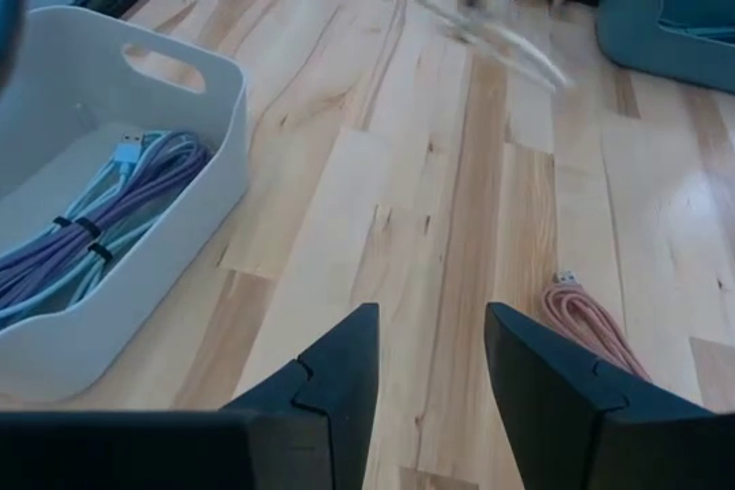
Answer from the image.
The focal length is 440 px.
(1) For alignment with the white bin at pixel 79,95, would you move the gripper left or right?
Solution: left
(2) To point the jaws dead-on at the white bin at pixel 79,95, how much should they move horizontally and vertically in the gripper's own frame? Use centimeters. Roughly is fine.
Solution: left: 22 centimeters; up: 5 centimeters
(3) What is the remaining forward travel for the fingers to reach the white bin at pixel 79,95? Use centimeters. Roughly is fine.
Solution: 22 centimeters
